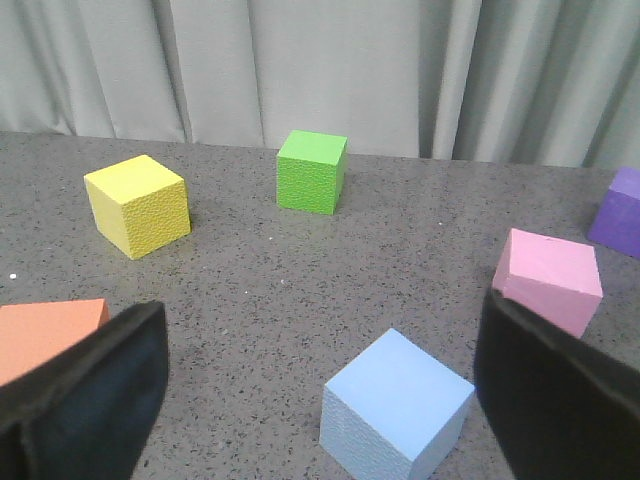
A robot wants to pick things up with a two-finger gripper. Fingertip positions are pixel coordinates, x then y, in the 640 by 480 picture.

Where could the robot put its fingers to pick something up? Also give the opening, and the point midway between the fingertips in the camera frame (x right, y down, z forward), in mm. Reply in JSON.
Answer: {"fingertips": [[84, 213], [189, 198]], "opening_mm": 90, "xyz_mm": [-165, -11, 447]}

